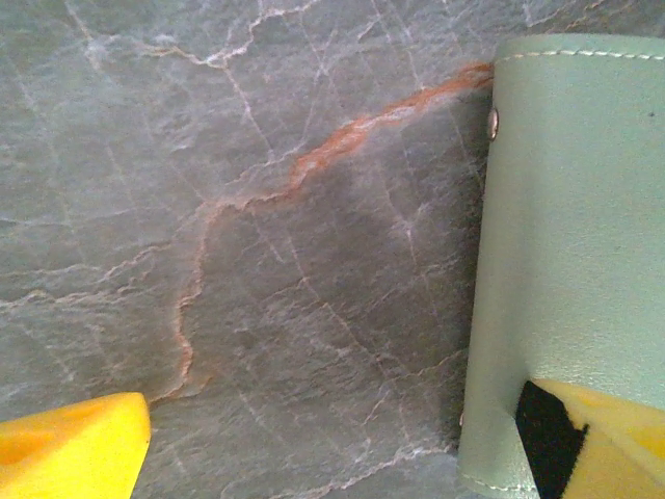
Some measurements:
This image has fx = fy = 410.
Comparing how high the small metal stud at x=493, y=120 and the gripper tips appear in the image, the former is higher.
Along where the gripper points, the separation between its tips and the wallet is 6 mm.
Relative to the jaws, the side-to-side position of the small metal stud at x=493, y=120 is 33 mm to the right.
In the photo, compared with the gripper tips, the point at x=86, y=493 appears lower.
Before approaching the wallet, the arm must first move 51 mm to the right and 23 mm up.
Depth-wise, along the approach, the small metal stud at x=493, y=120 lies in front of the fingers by 20 mm.
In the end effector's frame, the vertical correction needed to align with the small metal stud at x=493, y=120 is 59 mm up.
